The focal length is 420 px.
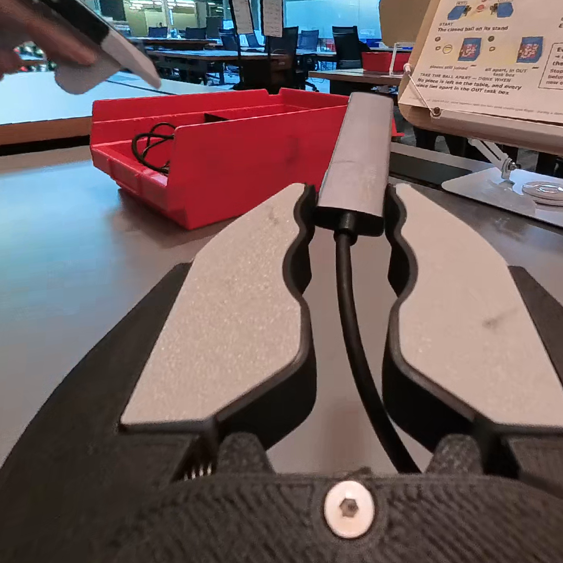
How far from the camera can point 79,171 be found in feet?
2.011

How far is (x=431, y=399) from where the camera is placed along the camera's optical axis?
6.9 cm

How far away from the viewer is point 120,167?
0.459 meters

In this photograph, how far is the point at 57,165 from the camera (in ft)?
2.096

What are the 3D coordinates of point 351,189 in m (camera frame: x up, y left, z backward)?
(0.030, -0.023, -0.127)

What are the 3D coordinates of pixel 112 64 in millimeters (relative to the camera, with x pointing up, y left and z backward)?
(172, 127, -326)

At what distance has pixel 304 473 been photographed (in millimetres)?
199

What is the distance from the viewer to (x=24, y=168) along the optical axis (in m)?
0.634

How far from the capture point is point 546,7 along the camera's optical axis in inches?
13.29

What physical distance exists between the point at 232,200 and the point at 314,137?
118 mm

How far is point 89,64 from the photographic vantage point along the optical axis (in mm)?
320

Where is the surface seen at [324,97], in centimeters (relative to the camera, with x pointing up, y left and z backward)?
(27.4, -6.4, -57.2)

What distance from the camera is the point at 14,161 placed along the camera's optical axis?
0.660 m
